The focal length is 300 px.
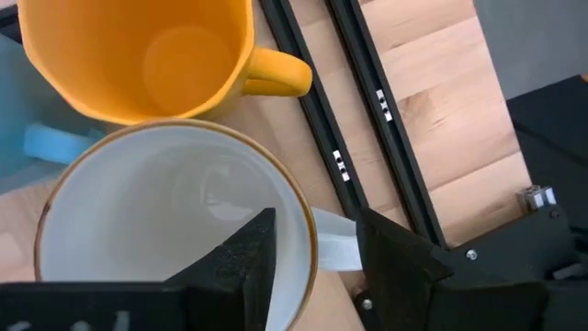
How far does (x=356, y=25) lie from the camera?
9.99 inches

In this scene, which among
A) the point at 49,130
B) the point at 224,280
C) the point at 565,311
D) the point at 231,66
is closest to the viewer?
the point at 565,311

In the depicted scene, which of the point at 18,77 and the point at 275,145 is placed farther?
the point at 275,145

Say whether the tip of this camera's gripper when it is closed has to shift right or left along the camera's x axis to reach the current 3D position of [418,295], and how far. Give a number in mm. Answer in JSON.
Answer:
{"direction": "right", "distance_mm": 17}

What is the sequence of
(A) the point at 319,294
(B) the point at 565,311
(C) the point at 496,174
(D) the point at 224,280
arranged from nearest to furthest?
1. (B) the point at 565,311
2. (D) the point at 224,280
3. (A) the point at 319,294
4. (C) the point at 496,174

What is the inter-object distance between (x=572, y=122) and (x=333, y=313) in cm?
138.3

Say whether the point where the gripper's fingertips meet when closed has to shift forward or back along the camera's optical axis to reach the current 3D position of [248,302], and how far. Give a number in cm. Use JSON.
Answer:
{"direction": "back", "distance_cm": 4.5}

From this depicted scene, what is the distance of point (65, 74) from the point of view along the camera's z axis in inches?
4.68

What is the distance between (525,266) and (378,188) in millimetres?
154

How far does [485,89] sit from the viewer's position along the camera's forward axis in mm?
283

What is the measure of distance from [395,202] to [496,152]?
0.11 meters

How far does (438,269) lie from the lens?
0.204 ft

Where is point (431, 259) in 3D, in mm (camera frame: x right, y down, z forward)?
(31, 21, 66)

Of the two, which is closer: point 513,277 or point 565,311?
point 565,311

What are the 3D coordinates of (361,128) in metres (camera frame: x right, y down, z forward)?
(0.063, -0.036, 0.271)

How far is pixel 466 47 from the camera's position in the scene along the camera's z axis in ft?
0.91

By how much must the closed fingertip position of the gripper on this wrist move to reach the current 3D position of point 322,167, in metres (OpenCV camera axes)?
(0.017, -0.019, 0.158)

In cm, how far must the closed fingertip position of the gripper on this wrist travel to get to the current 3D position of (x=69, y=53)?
12.6

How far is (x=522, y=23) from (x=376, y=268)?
4.780 ft

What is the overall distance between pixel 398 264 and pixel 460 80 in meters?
0.27

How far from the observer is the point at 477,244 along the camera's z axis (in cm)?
26.7

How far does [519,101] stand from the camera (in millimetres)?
1100

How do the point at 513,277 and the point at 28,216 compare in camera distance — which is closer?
the point at 28,216

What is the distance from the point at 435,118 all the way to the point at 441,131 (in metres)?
0.01

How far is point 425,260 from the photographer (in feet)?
0.22

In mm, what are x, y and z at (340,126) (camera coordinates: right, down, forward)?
(43, -38, 268)

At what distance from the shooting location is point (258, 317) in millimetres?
74
